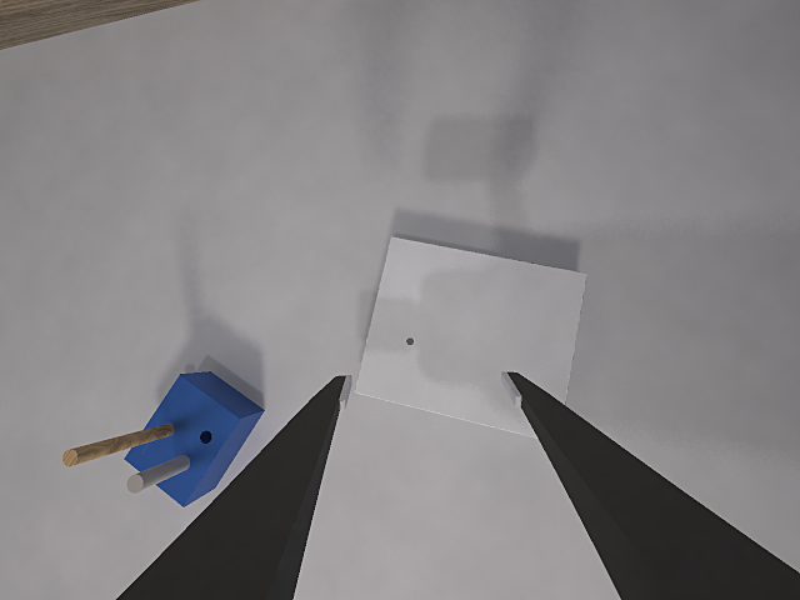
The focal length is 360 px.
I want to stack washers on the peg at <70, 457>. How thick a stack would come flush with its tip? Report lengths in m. 0.059 meters
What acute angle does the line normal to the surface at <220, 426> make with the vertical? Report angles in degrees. 0°
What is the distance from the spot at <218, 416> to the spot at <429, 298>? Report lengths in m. 0.147 meters
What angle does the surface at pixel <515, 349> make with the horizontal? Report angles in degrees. 0°
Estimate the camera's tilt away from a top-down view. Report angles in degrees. 10°
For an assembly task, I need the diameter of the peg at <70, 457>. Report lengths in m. 0.007 meters
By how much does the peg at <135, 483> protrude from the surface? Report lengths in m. 0.035 meters
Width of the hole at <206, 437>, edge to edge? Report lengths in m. 0.008 meters
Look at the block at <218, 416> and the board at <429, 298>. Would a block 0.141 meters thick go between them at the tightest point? no
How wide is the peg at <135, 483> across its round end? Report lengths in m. 0.009 meters
